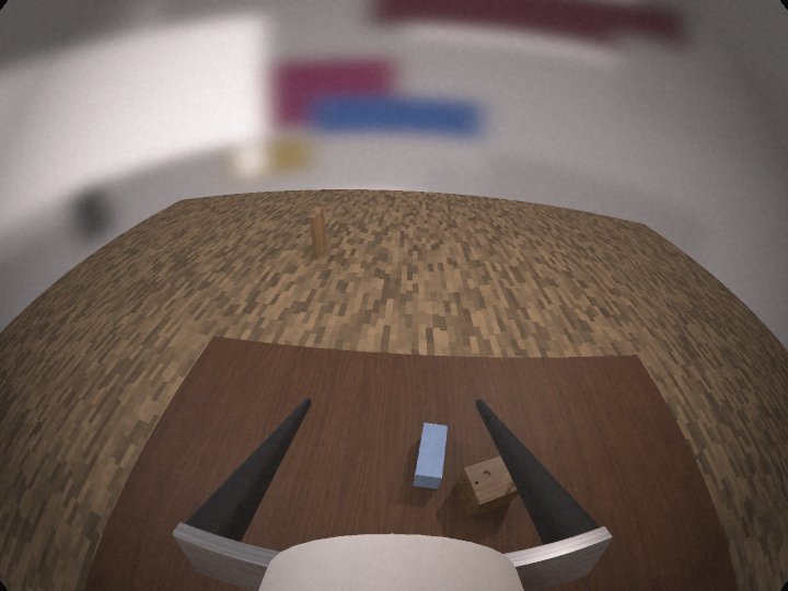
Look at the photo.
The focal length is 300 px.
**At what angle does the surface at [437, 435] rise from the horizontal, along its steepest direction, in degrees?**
About 0°.

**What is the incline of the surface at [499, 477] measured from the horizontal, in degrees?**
About 0°.

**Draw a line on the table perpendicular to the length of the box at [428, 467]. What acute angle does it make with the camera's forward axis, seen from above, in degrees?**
About 79°.

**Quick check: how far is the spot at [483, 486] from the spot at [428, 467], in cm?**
About 8 cm.

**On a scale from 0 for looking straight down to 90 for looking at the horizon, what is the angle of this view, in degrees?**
About 57°.

